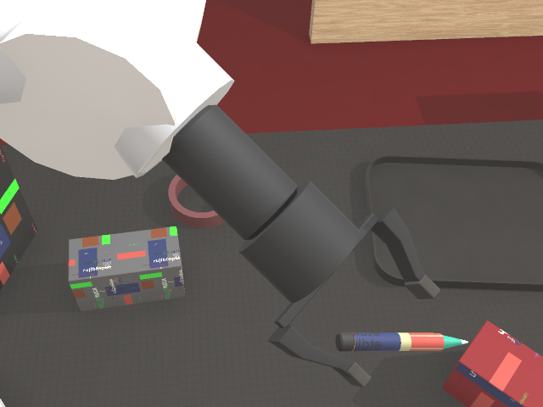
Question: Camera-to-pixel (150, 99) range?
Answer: about 13.3 inches

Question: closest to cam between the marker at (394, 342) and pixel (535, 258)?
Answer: the marker at (394, 342)

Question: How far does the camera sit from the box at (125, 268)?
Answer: about 29.8 inches

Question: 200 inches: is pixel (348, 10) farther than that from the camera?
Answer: no

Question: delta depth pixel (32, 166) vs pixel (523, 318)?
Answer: about 4.9 inches

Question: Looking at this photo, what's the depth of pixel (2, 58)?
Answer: about 12.7 inches

